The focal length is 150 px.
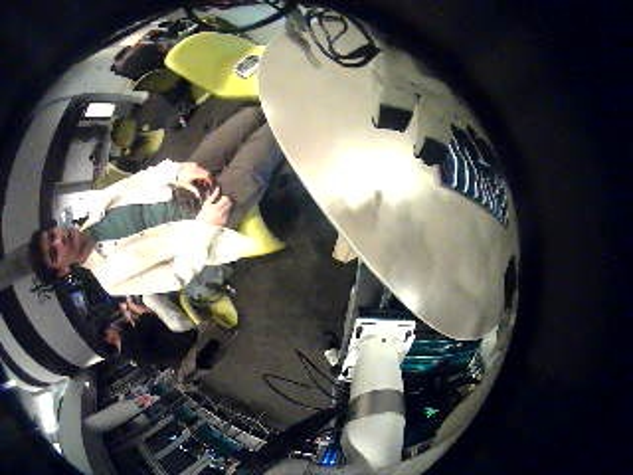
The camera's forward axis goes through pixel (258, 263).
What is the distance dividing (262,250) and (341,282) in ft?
2.07

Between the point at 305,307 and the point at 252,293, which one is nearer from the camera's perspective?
the point at 305,307

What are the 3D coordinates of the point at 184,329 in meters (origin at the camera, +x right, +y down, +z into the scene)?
(-0.541, 0.492, 0.979)

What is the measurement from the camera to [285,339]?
124.8 cm

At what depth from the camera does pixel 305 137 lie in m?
0.17

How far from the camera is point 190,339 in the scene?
998 mm

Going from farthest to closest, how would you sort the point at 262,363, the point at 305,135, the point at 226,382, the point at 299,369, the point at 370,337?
1. the point at 226,382
2. the point at 262,363
3. the point at 299,369
4. the point at 370,337
5. the point at 305,135

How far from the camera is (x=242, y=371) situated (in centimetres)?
173.7

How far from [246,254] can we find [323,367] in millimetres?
1292

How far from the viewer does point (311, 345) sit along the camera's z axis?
1134 millimetres

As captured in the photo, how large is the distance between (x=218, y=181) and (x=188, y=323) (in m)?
1.00

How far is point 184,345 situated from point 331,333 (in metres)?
1.10

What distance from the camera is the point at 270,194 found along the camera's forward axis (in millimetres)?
1011

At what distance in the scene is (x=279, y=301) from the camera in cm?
118.4

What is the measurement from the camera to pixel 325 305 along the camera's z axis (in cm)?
100.1

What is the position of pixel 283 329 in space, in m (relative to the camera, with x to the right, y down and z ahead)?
(0.230, 0.585, 1.234)

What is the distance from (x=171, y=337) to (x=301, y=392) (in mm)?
1563

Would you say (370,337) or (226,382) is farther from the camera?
(226,382)

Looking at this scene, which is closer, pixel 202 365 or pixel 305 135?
pixel 305 135

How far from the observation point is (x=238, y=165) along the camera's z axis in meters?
0.43

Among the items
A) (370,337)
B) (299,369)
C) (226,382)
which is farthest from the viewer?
(226,382)

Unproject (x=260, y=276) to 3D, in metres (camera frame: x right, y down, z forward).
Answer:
(0.019, 0.105, 1.220)

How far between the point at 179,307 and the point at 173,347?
30.6 cm
